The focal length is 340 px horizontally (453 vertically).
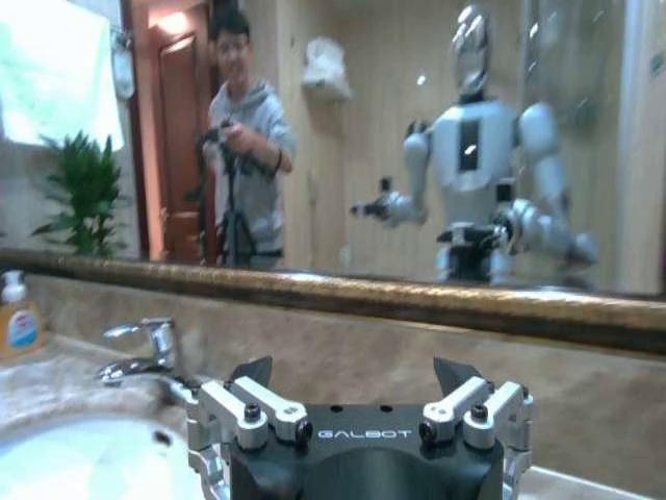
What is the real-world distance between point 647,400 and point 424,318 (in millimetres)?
258

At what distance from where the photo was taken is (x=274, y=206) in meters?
1.49

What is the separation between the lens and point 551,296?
16.10 inches

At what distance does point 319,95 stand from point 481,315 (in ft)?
6.26

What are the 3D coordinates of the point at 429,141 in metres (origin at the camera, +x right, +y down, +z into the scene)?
(0.335, -0.308, 1.205)

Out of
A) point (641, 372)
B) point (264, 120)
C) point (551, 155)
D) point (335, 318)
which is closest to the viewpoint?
point (641, 372)

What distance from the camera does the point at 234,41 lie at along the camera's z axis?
1.37 meters

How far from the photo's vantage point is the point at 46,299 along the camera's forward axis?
0.91m

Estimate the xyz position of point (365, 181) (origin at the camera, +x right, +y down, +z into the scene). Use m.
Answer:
(0.216, -0.396, 2.406)

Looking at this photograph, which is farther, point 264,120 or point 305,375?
point 264,120

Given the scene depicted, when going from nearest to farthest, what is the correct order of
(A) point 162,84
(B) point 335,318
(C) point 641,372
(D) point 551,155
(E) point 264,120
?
(C) point 641,372, (B) point 335,318, (D) point 551,155, (E) point 264,120, (A) point 162,84

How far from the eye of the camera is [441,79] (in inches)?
86.02

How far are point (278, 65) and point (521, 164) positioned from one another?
131.1 cm

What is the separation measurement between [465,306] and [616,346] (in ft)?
0.55

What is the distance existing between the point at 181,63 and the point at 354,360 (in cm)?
182.9

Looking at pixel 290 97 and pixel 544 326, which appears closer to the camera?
pixel 544 326

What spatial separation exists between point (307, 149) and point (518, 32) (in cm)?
129.3

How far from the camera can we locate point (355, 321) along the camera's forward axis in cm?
53.5

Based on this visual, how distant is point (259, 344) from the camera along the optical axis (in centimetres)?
62.0

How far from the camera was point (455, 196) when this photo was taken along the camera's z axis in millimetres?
1139

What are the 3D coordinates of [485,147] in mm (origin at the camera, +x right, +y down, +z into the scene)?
(482, -262, 1081)

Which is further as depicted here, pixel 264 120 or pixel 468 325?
pixel 264 120

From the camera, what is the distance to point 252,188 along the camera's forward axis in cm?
145.0
